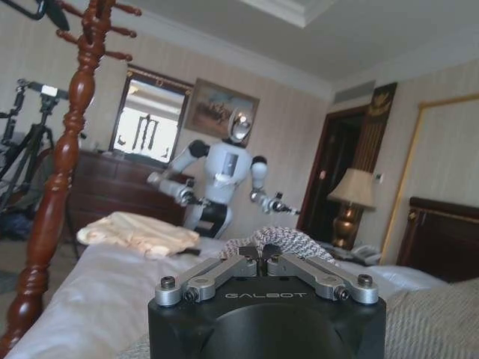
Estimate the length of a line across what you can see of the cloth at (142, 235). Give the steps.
Physical size ≈ 46.4 cm
Edges: (88, 224), (190, 246)
Size in pixels = sqrt((190 - 88)^2 + (246 - 224)^2) = 104 px
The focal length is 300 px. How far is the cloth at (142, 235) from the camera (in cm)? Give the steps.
Depth = focal length * physical size / size in pixels = 300 * 46.4 / 104 = 133.8 cm
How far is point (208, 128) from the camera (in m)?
3.58
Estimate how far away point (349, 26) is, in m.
2.56
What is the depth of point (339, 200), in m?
2.66
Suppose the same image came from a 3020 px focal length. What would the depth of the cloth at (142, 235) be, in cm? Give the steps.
Depth = focal length * physical size / size in pixels = 3020 * 46.4 / 104 = 1347.4 cm
